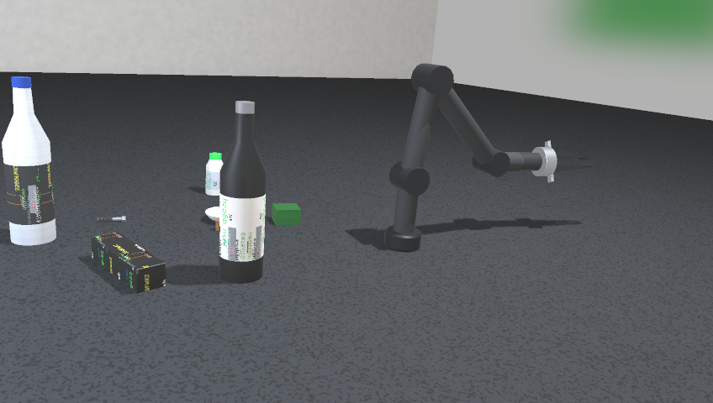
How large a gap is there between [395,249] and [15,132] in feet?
2.40

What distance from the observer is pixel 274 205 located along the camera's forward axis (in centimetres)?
130.5

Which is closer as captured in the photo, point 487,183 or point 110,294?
point 110,294

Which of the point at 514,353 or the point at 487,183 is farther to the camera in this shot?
the point at 487,183

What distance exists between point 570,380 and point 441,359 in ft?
0.56

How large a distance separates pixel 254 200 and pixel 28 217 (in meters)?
0.44

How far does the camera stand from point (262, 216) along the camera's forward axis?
97.2 centimetres

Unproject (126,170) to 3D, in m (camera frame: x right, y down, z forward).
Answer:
(-0.648, -0.087, 1.632)

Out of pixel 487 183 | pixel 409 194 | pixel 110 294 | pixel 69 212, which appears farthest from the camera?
pixel 487 183

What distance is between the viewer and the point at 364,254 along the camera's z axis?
3.778ft

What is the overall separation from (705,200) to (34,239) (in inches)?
73.87

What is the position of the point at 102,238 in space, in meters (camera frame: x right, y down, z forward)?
(-0.445, 0.064, 1.017)

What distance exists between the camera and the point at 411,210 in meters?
1.18

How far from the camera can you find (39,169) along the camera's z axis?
40.91 inches

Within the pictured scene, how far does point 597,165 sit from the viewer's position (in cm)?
226.7

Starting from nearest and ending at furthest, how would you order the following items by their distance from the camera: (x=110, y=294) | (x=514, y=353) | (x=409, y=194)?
(x=514, y=353) → (x=110, y=294) → (x=409, y=194)

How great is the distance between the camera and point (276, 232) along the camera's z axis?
1234mm

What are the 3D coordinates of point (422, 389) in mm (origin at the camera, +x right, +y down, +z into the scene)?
(83, 235, 724)

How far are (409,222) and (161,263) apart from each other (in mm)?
494

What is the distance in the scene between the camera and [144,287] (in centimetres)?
91.9

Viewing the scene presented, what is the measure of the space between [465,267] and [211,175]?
68.8 centimetres

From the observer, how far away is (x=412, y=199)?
116.8cm
